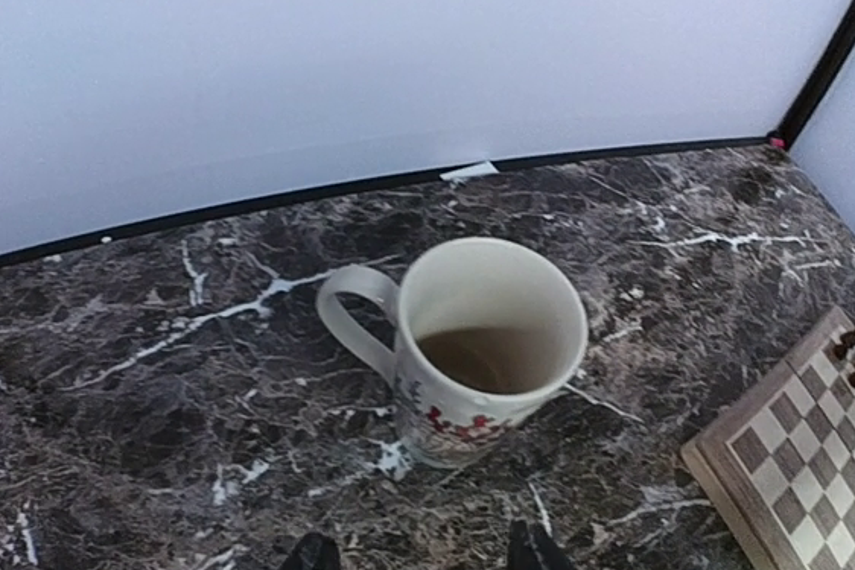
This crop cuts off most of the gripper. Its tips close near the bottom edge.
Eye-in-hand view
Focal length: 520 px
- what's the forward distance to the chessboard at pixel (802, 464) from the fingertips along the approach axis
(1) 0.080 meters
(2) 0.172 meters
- 2
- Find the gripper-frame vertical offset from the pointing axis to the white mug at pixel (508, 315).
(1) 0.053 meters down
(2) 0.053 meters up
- 1
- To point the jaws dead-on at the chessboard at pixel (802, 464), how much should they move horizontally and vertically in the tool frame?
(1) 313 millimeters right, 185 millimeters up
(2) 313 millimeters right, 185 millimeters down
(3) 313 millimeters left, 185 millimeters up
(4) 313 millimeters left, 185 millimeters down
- 2
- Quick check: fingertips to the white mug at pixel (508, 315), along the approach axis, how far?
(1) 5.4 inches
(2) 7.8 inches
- 2
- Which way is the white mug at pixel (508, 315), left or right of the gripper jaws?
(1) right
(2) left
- 1
